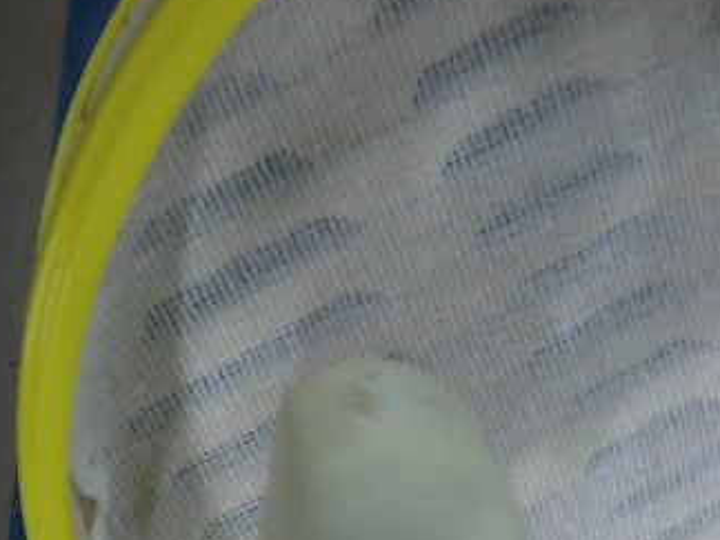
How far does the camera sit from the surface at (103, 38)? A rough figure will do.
about 0.17m
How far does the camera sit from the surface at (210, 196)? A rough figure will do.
about 0.17m
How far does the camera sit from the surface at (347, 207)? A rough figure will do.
about 0.18m
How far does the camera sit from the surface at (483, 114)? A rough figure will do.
about 0.18m
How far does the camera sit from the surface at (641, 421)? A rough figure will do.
about 0.21m
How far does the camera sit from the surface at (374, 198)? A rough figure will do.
about 0.18m
